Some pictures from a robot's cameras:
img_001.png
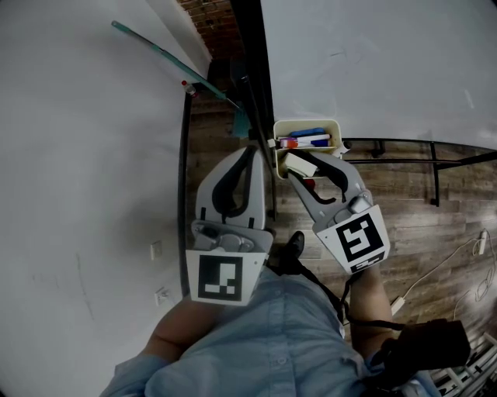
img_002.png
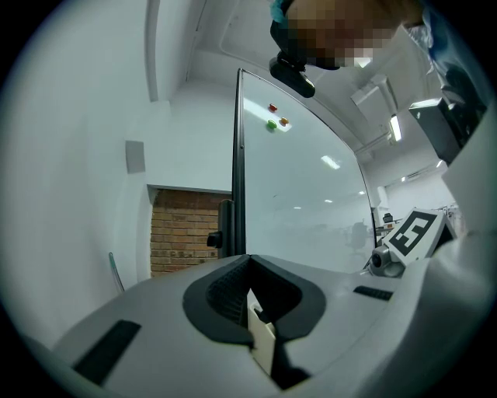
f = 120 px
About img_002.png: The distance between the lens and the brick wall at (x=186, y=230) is 86.6cm.
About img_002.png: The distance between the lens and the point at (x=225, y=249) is 14.9cm.
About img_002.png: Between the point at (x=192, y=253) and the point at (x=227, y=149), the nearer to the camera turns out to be the point at (x=192, y=253).
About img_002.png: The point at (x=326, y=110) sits 168.1cm from the camera.
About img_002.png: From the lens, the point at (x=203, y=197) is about 99.6cm away.
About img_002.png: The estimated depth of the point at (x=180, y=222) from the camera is 86.4cm.
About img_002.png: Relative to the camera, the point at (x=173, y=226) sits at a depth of 83.0cm.
